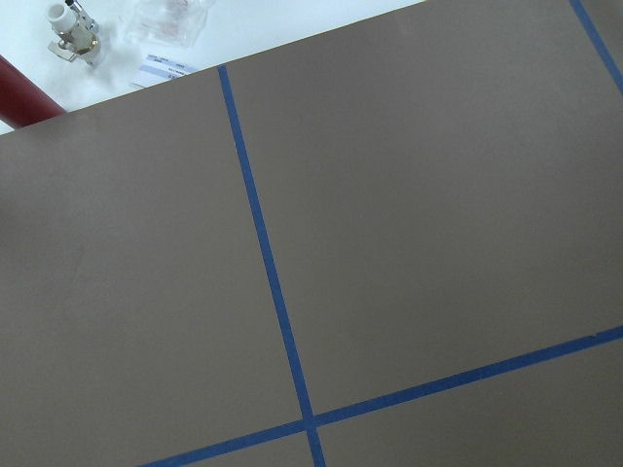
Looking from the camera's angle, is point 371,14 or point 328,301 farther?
point 371,14

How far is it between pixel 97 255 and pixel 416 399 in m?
0.35

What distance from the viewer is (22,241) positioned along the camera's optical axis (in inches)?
19.53

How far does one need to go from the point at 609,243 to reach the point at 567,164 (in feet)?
0.28

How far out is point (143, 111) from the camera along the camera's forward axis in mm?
522

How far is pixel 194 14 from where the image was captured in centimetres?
61.9

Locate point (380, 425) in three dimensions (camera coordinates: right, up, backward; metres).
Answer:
(0.062, -0.172, -0.408)

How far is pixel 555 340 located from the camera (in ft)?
1.35

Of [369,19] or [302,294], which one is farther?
[369,19]

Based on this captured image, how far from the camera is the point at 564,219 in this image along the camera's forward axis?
0.44 m

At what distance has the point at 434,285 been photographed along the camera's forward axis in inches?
17.13

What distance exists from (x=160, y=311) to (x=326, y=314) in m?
0.17

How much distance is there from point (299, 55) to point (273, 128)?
0.10m

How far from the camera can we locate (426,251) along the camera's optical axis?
44.4cm

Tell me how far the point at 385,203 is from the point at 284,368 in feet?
0.63

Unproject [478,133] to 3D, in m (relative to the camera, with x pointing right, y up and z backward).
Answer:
(0.174, 0.106, -0.470)

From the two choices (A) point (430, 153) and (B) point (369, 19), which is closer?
(A) point (430, 153)

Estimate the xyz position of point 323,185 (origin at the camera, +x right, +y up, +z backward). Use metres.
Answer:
(0.013, 0.053, -0.474)

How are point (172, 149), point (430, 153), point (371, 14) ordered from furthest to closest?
point (371, 14) → point (172, 149) → point (430, 153)

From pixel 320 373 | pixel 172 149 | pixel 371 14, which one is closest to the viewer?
pixel 320 373

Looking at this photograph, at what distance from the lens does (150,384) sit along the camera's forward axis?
1.444 ft

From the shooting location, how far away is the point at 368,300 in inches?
17.25

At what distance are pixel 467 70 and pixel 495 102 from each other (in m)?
0.05
